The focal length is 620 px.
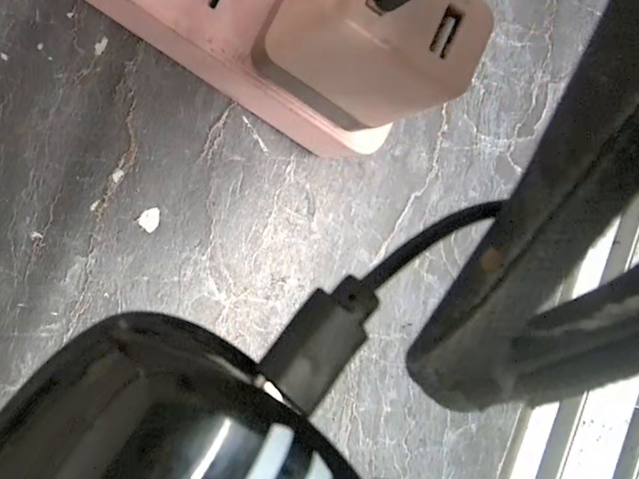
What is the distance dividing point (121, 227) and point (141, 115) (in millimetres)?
35

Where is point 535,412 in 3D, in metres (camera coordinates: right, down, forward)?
(0.070, 0.057, 0.267)

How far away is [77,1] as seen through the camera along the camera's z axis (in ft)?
0.596

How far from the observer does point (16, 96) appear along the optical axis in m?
0.173

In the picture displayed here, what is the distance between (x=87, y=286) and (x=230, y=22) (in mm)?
88

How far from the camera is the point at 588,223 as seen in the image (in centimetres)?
10.9

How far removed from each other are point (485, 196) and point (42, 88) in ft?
0.535

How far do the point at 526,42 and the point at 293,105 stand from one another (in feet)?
0.372

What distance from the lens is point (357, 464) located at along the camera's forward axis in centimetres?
23.3

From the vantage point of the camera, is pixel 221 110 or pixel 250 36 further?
pixel 221 110

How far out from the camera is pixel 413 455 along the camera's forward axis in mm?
243

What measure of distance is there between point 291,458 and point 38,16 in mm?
156

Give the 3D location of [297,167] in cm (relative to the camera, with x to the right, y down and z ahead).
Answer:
(-0.9, -2.4, 22.0)

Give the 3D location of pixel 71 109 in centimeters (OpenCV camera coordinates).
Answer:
(-7.7, -3.9, 18.2)

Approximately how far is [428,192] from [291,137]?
57 mm

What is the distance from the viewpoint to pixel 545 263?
0.111 meters

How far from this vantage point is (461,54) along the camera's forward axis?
0.523ft

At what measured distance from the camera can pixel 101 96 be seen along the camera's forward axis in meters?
0.186

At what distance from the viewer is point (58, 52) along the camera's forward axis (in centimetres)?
17.9
